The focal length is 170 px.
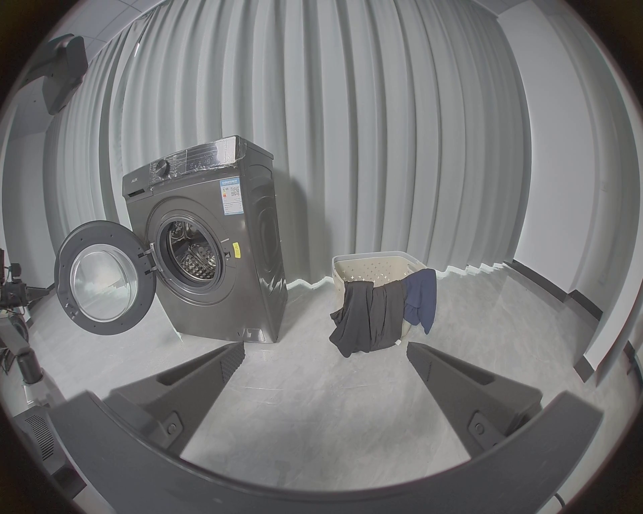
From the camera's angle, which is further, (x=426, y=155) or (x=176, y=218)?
(x=426, y=155)

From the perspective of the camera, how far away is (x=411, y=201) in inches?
41.85

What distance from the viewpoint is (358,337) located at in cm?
58.5

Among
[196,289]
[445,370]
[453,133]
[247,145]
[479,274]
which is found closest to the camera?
[445,370]

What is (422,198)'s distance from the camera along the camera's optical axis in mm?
1040

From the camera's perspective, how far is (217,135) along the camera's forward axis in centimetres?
84.9

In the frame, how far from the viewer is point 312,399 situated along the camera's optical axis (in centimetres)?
51.2

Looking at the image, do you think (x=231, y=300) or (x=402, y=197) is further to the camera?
(x=402, y=197)

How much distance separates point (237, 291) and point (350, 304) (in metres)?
0.419

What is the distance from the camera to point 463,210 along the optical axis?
1067 millimetres

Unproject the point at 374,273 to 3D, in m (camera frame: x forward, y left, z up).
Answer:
(0.846, -0.264, -0.085)

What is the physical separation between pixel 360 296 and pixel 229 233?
0.475 metres

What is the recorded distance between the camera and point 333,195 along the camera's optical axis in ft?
3.438

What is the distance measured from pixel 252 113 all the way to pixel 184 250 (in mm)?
908

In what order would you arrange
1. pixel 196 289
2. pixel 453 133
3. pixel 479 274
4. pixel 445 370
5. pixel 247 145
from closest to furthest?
pixel 445 370
pixel 247 145
pixel 196 289
pixel 453 133
pixel 479 274

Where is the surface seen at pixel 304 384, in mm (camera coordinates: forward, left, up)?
(568, 66, -489)

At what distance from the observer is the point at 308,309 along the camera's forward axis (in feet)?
3.253

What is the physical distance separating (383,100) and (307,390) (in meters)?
1.510

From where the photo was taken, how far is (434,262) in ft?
4.128

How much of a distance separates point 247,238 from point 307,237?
587 millimetres

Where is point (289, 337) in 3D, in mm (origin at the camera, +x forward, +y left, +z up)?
(794, 158, -393)

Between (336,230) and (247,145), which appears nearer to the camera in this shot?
(247,145)

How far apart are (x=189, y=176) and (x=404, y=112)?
1.157 metres
